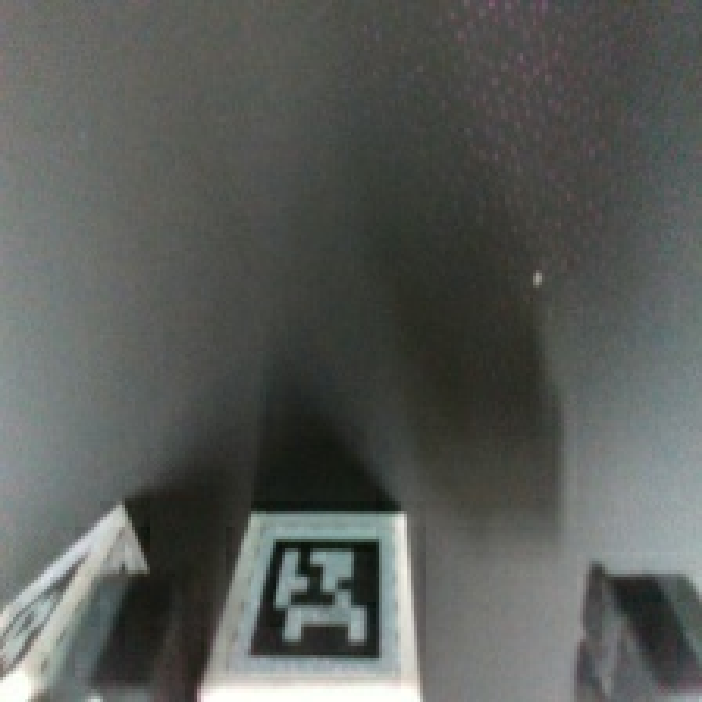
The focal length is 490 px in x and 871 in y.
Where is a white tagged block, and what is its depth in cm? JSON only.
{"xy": [318, 606], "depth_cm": 7.9}
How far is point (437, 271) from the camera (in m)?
0.089
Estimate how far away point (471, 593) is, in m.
0.098
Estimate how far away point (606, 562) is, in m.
0.096
